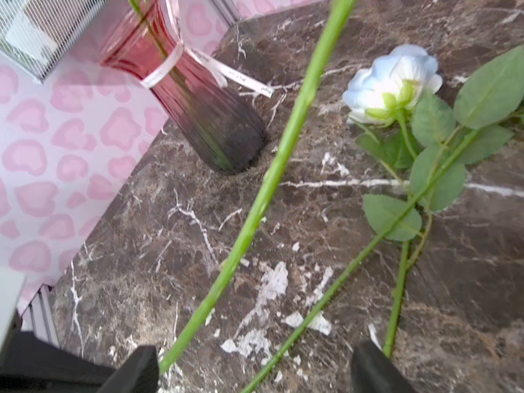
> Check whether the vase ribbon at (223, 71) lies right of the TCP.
no
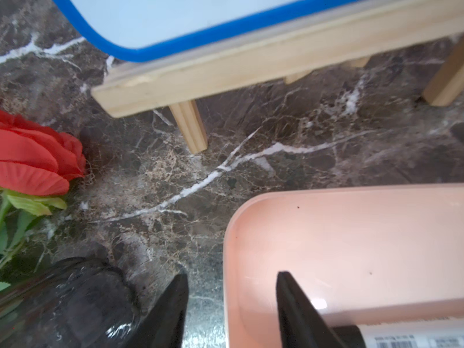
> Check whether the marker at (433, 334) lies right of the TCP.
yes
